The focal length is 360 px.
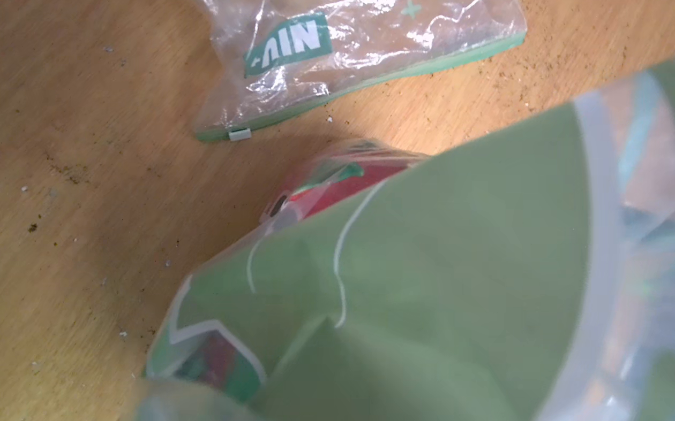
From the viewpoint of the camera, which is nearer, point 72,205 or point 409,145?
point 72,205

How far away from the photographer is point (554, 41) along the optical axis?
317 millimetres

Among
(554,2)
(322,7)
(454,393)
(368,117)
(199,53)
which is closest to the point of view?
(454,393)

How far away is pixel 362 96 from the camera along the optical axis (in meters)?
0.268

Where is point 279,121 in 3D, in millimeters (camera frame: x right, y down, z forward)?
(-39, -58, 240)

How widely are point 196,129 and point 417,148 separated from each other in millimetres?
163

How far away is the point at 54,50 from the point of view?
215mm

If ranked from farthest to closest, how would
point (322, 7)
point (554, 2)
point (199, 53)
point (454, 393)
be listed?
point (554, 2) → point (199, 53) → point (322, 7) → point (454, 393)

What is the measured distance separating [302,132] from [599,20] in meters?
0.316

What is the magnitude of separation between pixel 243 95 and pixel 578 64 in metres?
0.312

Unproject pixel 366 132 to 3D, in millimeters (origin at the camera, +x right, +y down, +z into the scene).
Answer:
(23, -57, 269)

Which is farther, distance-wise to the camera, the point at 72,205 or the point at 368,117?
the point at 368,117

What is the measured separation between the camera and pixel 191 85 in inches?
9.29

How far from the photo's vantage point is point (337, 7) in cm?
21.0

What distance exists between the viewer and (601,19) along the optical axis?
1.092 feet

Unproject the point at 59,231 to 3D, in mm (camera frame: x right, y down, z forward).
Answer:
(-166, 11, 222)

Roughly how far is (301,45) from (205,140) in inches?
3.39

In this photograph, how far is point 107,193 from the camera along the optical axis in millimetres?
227

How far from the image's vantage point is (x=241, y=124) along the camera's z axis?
228 mm

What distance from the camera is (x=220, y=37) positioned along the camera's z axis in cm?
19.9

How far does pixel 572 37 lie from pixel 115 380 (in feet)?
1.469

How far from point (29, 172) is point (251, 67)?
14.3 cm
